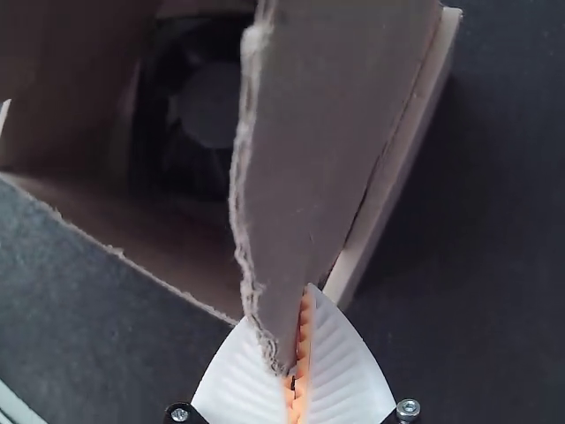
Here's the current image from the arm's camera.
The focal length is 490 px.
Estimate the camera's range to point <396, 229>. Tell me briefly. The depth is 22.8 centimeters.
Distance from point <192, 227> to point <164, 16>? Tell me briefly. Somewhere around 12.2 centimeters.
How much distance separates the camera from point <177, 264>? Tell me briefly. I'd say 18.9 centimeters.
What's the distance to point <164, 16> from the camera position? Tell me briefly. It's 24.5 centimeters away.
Where along the depth axis is point <192, 227>, counting from the camera? Tell me briefly. Depth: 24.5 centimeters.
Point <554, 289> is further than point <379, 409> by how much? Tell me briefly. Close to 10.5 centimeters.
Could you estimate how far point <201, 47> is from the camera? Tell me briefly. 23.5 centimeters from the camera.
